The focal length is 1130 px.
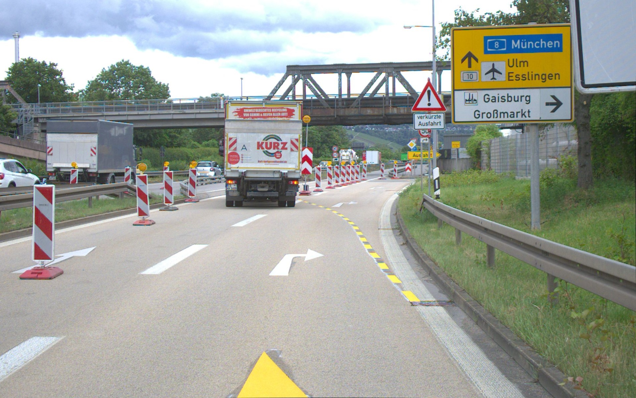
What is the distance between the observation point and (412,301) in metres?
13.3

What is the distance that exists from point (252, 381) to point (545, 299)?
13.7ft

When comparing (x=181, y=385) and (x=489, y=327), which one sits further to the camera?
(x=489, y=327)

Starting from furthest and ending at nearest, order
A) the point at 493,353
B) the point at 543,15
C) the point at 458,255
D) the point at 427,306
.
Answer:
the point at 543,15
the point at 458,255
the point at 427,306
the point at 493,353

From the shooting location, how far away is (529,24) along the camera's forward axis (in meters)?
28.8

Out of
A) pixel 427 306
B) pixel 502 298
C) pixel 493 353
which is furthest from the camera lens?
pixel 427 306

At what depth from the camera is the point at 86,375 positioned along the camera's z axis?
847cm

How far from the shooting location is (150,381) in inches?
327

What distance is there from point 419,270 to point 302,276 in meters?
2.07

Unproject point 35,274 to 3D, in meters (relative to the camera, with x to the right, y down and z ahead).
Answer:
(-3.79, 1.07, 15.35)

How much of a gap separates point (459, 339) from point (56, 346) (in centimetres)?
362

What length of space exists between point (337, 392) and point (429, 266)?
9889 mm

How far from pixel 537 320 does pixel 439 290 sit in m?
4.64

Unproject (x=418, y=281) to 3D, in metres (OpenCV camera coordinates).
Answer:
(1.40, 1.17, 15.46)

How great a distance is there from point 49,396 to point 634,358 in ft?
12.9

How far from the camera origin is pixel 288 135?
36566mm

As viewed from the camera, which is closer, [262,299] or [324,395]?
[324,395]

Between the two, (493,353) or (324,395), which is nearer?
(324,395)

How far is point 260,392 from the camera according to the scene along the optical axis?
8193 millimetres

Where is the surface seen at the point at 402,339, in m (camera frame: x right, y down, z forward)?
(0.80, 1.32, 10.42)

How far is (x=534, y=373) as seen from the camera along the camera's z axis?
868cm

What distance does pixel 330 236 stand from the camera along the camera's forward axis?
971 inches

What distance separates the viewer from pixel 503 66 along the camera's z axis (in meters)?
23.4
